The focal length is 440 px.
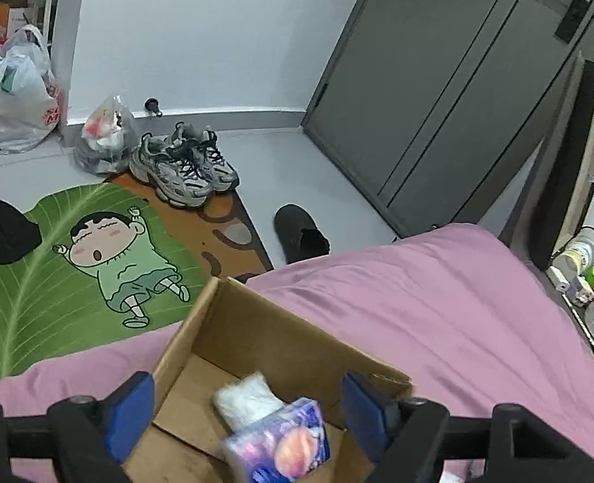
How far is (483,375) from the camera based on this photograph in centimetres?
42.9

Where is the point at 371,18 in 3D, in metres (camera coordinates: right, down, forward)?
(0.268, -0.758, 1.328)

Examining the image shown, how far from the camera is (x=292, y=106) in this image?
1.566 m

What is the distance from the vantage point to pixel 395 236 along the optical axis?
1.410 meters

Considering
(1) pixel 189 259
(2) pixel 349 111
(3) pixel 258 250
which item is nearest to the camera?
(1) pixel 189 259

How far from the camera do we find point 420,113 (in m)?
1.284

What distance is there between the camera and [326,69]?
1522 millimetres

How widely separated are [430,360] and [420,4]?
1178 mm

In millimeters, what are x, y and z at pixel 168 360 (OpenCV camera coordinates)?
(-68, 63, 219)

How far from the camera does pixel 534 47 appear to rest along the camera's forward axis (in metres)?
0.953

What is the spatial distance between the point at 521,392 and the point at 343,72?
1299mm

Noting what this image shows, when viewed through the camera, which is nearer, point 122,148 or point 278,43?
point 122,148

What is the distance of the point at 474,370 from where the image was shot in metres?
0.429

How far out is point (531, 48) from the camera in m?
0.959

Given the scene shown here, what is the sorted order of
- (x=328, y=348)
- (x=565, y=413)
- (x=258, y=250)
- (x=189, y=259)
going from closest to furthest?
(x=328, y=348)
(x=565, y=413)
(x=189, y=259)
(x=258, y=250)

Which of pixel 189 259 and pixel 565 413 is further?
pixel 189 259

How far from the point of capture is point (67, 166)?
103.9 centimetres

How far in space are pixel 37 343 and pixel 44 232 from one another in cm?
28.9

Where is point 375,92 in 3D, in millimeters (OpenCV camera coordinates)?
(271, -502, 1394)

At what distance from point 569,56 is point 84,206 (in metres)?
1.289

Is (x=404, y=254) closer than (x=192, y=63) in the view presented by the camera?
Yes

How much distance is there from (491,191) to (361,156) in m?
0.496

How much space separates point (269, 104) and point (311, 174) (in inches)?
11.92
